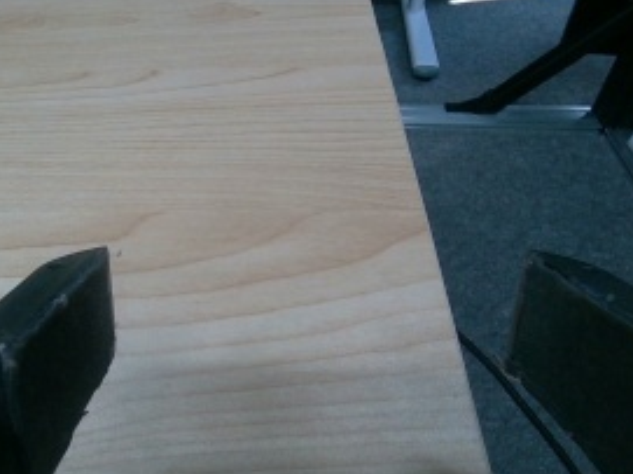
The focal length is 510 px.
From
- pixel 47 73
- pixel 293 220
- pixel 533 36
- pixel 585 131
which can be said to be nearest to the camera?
pixel 293 220

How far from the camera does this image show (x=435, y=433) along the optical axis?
12.4cm

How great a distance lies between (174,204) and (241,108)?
0.207 ft

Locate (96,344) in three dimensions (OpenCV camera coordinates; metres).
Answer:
(-0.037, 0.018, 0.082)

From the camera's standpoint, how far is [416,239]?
0.552 ft

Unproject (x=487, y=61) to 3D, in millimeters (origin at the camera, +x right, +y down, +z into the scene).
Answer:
(444, -461, 1407)

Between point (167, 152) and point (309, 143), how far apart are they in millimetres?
56

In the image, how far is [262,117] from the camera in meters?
0.21

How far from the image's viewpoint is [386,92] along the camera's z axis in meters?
0.23

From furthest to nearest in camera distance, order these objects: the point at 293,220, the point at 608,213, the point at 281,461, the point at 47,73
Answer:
the point at 608,213 → the point at 47,73 → the point at 293,220 → the point at 281,461

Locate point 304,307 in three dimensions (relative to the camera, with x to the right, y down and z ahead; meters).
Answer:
(-0.004, 0.020, 0.147)

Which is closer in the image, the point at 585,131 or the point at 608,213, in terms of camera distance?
the point at 608,213

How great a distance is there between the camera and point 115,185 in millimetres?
179

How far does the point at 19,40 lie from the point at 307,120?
0.17 metres

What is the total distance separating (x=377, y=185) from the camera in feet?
0.61

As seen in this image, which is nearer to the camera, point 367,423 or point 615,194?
point 367,423

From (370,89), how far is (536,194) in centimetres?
98.3

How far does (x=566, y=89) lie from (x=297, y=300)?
1.39 meters

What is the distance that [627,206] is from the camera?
1098 millimetres

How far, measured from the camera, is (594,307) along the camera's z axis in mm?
78

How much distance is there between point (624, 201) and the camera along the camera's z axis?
1.11 meters

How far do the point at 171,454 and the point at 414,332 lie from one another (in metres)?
0.07
